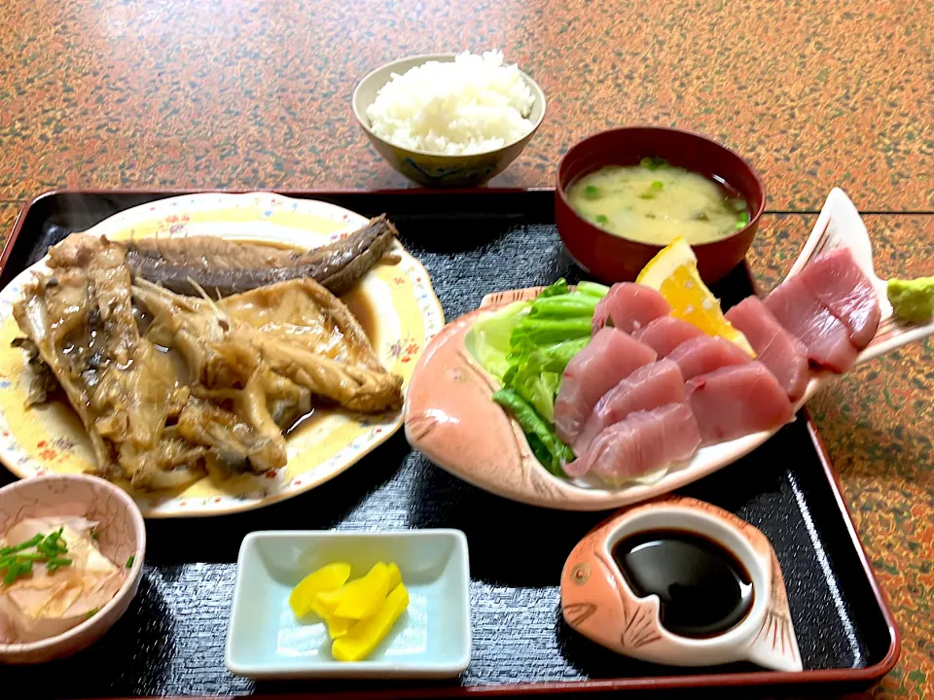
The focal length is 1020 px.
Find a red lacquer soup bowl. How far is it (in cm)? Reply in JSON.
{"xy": [675, 152], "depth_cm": 62.1}
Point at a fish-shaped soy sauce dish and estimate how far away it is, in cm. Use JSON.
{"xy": [680, 587], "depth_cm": 43.9}
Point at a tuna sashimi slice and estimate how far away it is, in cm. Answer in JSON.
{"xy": [640, 444], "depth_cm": 45.9}
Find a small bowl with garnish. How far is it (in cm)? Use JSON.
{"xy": [351, 606], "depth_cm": 42.1}
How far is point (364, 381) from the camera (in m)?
0.51
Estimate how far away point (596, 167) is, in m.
0.62
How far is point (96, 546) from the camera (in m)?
0.45
